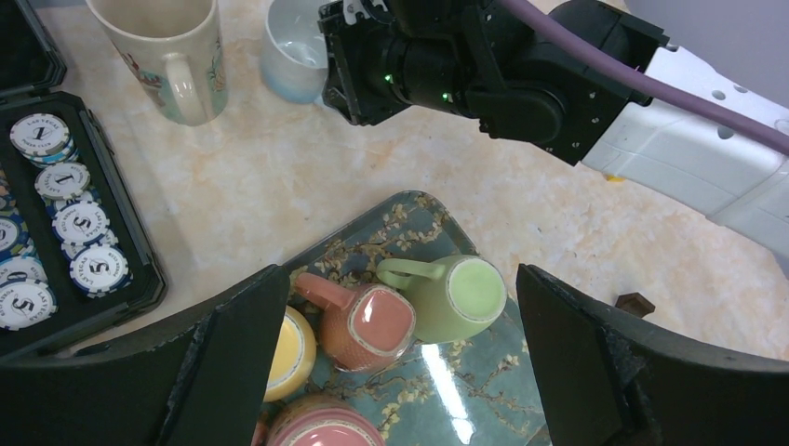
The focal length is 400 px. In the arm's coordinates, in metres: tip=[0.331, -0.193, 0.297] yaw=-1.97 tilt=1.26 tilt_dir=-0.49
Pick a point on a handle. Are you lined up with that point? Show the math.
Handle: at (395, 267)
Spot straight below the gripper: (341, 330)
Error right in the image ~ 0.051 m
Error up in the image ~ 0.063 m
Image right, in the arm's axes = (cos(yaw), sin(yaw)) = (cos(-1.97), sin(-1.97)) = (-0.389, -0.921)
Image up, in the arm's axes = (-sin(yaw), cos(yaw)) = (0.921, -0.389)
Move = error right * image right + error up * image up = 0.051 * (-0.389, -0.921) + 0.063 * (0.921, -0.389) = (0.038, -0.071) m
Target = tip + move = (0.331, -0.193) + (0.038, -0.071) = (0.369, -0.264) m
Distance to move = sqrt(0.038**2 + (-0.071)**2) = 0.081 m
Lined up (within 0.02 m)? 0.081 >= 0.02, so no
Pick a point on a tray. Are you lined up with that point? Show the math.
Tray: at (453, 397)
Spot straight below the gripper: (341, 330)
Error right in the image ~ 0.130 m
Error up in the image ~ -0.051 m
Image right, in the arm's axes = (cos(yaw), sin(yaw)) = (cos(-1.97), sin(-1.97)) = (-0.389, -0.921)
Image up, in the arm's axes = (-sin(yaw), cos(yaw)) = (0.921, -0.389)
Move = error right * image right + error up * image up = 0.130 * (-0.389, -0.921) + (-0.051) * (0.921, -0.389) = (-0.098, -0.100) m
Target = tip + move = (0.331, -0.193) + (-0.098, -0.100) = (0.233, -0.293) m
Distance to move = sqrt((-0.098)**2 + (-0.100)**2) = 0.140 m
Lined up (within 0.02 m)? 0.140 >= 0.02, so no
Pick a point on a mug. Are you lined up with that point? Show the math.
Mug: at (453, 287)
Spot straight below the gripper: (341, 330)
Error right in the image ~ 0.091 m
Error up in the image ~ 0.037 m
Image right, in the arm's axes = (cos(yaw), sin(yaw)) = (cos(-1.97), sin(-1.97)) = (-0.389, -0.921)
Image up, in the arm's axes = (-sin(yaw), cos(yaw)) = (0.921, -0.389)
Move = error right * image right + error up * image up = 0.091 * (-0.389, -0.921) + 0.037 * (0.921, -0.389) = (-0.001, -0.098) m
Target = tip + move = (0.331, -0.193) + (-0.001, -0.098) = (0.330, -0.291) m
Distance to move = sqrt((-0.001)**2 + (-0.098)**2) = 0.098 m
Lined up (within 0.02 m)? 0.098 >= 0.02, so no
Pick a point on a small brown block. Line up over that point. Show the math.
Small brown block: at (639, 302)
Spot straight below the gripper: (341, 330)
Error right in the image ~ 0.365 m
Error up in the image ~ 0.052 m
Image right, in the arm's axes = (cos(yaw), sin(yaw)) = (cos(-1.97), sin(-1.97)) = (-0.389, -0.921)
Image up, in the arm's axes = (-sin(yaw), cos(yaw)) = (0.921, -0.389)
Move = error right * image right + error up * image up = 0.365 * (-0.389, -0.921) + 0.052 * (0.921, -0.389) = (-0.094, -0.356) m
Target = tip + move = (0.331, -0.193) + (-0.094, -0.356) = (0.237, -0.549) m
Distance to move = sqrt((-0.094)**2 + (-0.356)**2) = 0.368 m
Lined up to begin with (within 0.02 m)? 0.368 >= 0.02, so no
